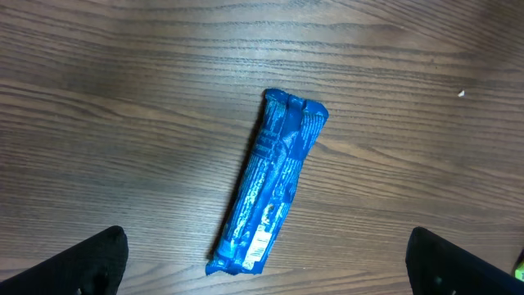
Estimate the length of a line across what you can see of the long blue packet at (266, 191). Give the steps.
Real size ≈ 18.4 cm
Edges: (239, 272), (299, 97)
Size in pixels = √((299 - 239)² + (272 - 97)²) = 185 px
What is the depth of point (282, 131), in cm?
23.4
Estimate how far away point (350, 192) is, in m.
0.302
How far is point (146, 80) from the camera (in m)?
0.220
